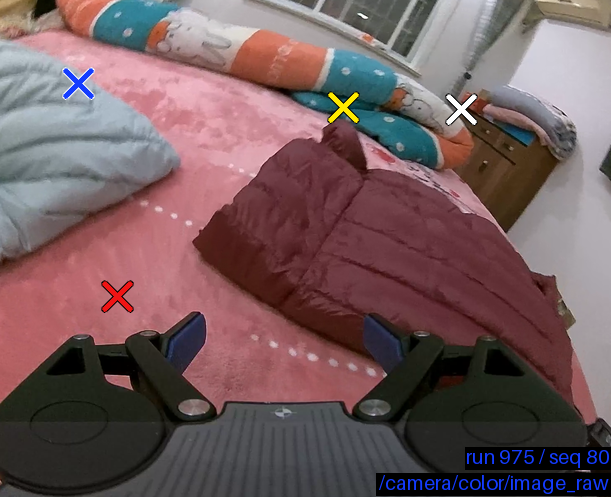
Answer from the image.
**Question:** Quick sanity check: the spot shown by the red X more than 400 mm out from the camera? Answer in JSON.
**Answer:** {"estimate": false}

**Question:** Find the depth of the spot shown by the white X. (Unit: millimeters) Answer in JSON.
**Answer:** {"estimate_mm": 1772}

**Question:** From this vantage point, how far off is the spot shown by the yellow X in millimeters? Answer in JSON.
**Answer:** {"estimate_mm": 736}

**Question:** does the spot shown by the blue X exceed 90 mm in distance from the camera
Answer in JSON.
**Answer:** {"estimate": true}

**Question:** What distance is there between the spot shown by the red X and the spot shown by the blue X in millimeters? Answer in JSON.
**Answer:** {"estimate_mm": 185}

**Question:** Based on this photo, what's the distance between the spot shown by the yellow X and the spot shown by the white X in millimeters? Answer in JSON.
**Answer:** {"estimate_mm": 1552}

